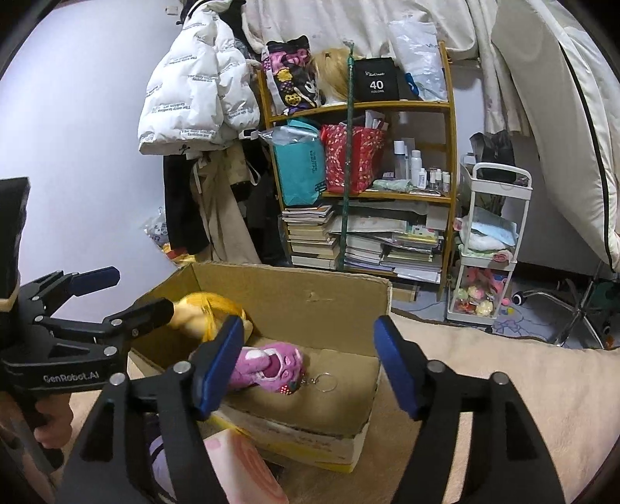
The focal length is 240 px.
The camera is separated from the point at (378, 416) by 7.4 inches.
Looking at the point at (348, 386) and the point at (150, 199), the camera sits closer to the point at (348, 386).
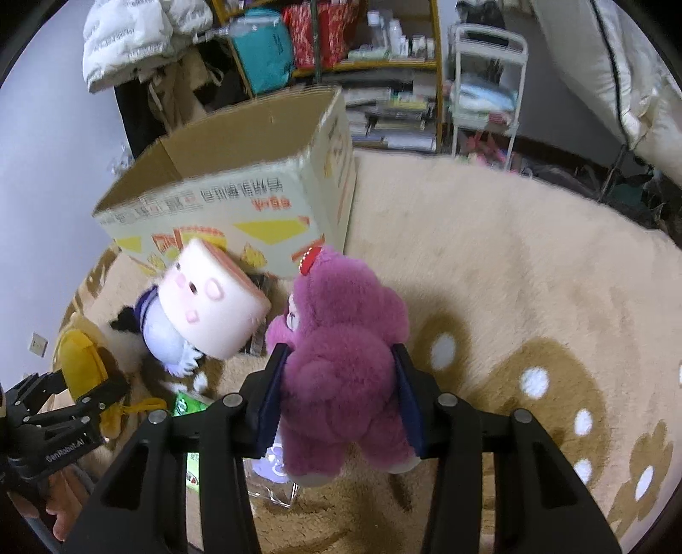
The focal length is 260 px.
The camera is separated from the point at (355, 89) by 29.4 inches.
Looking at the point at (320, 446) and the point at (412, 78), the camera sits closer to the point at (320, 446).
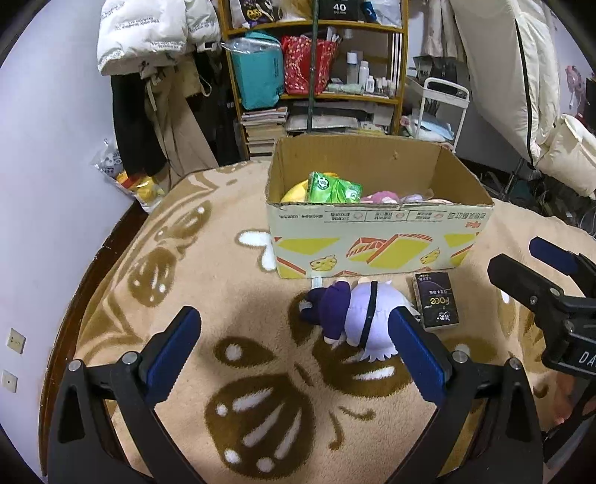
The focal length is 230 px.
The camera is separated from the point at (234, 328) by 8.9 inches.
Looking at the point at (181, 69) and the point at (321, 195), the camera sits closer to the point at (321, 195).
